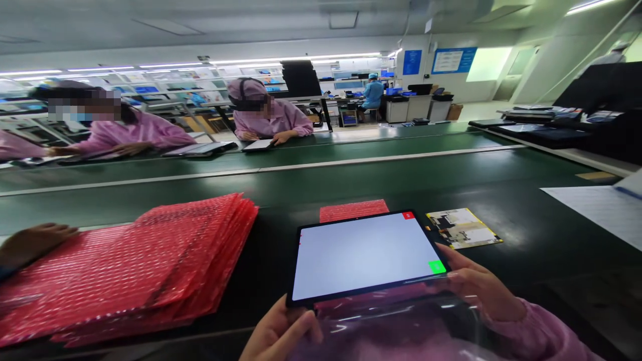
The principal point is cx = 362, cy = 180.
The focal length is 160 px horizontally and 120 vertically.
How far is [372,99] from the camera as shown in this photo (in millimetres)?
3459

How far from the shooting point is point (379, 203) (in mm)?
490

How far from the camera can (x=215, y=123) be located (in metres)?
3.932

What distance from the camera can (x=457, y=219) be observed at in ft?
1.428

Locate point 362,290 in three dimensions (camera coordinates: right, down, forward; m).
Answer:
(0.000, 0.204, 0.223)

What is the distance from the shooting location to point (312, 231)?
312 millimetres

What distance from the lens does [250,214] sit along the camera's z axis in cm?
43.4

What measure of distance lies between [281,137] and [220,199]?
2.682ft

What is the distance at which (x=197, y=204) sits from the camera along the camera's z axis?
0.396m

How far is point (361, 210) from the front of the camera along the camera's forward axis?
18.58 inches

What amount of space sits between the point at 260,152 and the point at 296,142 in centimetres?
25.5

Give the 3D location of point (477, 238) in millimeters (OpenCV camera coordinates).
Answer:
(276, 182, 382)

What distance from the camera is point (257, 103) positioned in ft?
3.291

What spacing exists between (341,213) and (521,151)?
1094 mm

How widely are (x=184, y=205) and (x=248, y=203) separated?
0.137 metres

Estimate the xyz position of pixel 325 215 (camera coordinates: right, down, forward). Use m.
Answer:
(-0.107, 0.133, 0.459)

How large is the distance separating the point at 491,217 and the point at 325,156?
1.532 meters
